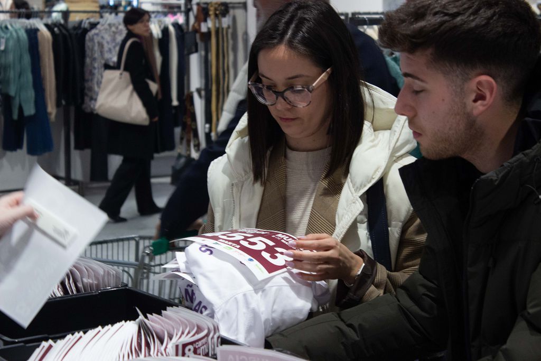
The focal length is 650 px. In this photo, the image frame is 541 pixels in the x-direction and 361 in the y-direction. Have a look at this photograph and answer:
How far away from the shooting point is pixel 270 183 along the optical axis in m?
1.97

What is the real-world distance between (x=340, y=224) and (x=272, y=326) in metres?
0.39

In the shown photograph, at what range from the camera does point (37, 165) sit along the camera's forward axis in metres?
1.31

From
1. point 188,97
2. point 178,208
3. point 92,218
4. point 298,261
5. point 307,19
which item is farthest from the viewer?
point 188,97

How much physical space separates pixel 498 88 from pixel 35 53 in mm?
6387

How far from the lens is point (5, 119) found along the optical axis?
7.00 metres

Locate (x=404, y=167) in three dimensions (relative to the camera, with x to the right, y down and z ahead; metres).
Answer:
(0.33, -0.03, 1.62)

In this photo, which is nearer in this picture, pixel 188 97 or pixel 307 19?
pixel 307 19

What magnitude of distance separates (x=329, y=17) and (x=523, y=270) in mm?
930

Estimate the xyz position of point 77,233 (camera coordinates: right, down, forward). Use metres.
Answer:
(-0.33, 0.09, 1.10)

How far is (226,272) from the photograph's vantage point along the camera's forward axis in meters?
1.44

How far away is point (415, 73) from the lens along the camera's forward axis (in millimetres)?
1425

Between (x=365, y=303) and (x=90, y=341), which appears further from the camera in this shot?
(x=365, y=303)

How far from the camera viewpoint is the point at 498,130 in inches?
55.1

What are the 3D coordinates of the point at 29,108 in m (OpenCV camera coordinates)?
(-2.55, -0.76, 6.86)

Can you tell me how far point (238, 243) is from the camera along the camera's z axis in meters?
1.50

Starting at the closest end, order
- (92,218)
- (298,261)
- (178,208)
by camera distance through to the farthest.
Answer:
1. (92,218)
2. (298,261)
3. (178,208)

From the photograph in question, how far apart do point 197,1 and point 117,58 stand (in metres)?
1.37

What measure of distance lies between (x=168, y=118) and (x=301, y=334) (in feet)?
19.4

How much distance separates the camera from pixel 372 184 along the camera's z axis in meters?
1.73

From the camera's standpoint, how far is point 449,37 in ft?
4.46

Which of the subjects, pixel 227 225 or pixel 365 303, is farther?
pixel 227 225

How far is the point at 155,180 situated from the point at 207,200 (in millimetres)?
6785
